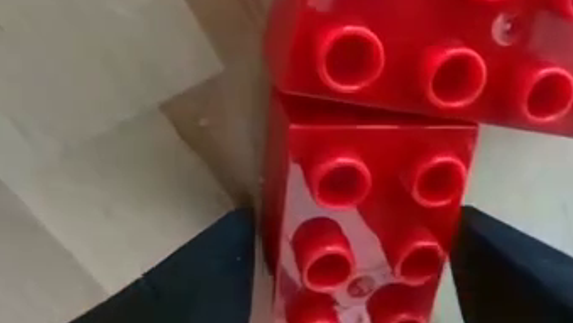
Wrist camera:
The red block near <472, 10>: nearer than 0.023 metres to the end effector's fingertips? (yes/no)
no
